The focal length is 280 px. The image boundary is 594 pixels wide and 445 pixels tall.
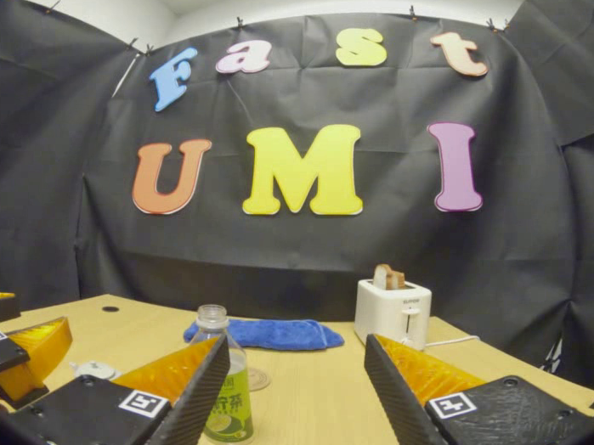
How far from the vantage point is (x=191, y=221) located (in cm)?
81.7

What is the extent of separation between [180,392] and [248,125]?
2.935 feet

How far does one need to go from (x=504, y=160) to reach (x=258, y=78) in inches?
35.78

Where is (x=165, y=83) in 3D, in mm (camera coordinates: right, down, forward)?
(-614, -724, 993)

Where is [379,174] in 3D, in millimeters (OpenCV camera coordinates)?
(232, -153, 730)

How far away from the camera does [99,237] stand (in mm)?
916

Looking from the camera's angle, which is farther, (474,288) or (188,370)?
(474,288)

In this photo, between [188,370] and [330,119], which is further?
[330,119]

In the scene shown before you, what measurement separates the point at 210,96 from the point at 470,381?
3.716ft

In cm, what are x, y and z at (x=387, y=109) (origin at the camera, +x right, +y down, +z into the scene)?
(28.7, -41.2, 76.5)

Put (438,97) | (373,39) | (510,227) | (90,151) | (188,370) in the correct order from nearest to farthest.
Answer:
(188,370), (510,227), (438,97), (373,39), (90,151)

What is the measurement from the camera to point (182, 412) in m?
0.067

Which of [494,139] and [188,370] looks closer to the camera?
[188,370]

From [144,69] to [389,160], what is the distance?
135.2cm

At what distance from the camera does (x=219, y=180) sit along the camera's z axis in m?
0.827

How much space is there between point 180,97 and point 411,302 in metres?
1.151

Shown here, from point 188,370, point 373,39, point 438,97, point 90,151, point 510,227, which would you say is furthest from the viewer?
point 90,151

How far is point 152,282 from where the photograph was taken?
0.824 metres

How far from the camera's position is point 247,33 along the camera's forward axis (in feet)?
3.192

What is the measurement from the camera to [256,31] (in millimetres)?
965

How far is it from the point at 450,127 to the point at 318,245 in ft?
1.860

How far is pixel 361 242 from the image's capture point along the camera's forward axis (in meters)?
0.714

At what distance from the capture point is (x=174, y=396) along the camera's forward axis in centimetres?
7.6
